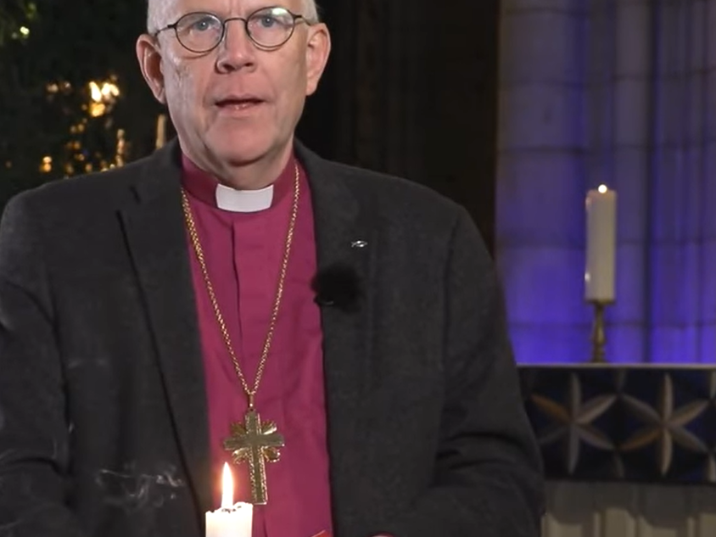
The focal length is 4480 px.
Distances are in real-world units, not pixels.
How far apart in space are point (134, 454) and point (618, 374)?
24.4ft

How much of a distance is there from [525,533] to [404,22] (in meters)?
25.0

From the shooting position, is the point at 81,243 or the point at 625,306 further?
the point at 625,306

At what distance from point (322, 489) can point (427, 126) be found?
2509 centimetres

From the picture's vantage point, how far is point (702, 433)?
1134 centimetres

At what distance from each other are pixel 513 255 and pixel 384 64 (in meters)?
9.16

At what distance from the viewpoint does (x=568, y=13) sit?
20557 millimetres

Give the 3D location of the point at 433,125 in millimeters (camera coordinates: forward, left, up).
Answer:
(29468, -493, 936)

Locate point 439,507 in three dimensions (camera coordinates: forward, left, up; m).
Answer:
(4.33, -0.08, -0.23)

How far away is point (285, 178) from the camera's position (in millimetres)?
4646

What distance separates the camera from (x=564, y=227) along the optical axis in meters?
20.1

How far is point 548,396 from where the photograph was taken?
11900 millimetres

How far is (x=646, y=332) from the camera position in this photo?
19.5 metres

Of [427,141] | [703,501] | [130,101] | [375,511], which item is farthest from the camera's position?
[427,141]

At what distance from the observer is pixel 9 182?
646 inches

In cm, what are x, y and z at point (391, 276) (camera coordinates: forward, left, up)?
(453, -3, -1)

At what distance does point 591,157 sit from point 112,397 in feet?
52.5

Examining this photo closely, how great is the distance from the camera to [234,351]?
4.45m

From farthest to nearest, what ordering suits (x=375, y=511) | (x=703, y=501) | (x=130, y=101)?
(x=130, y=101)
(x=703, y=501)
(x=375, y=511)

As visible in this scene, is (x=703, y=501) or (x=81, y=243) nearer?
(x=81, y=243)

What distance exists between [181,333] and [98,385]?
10 centimetres

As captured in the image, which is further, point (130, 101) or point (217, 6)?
point (130, 101)

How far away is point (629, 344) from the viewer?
766 inches
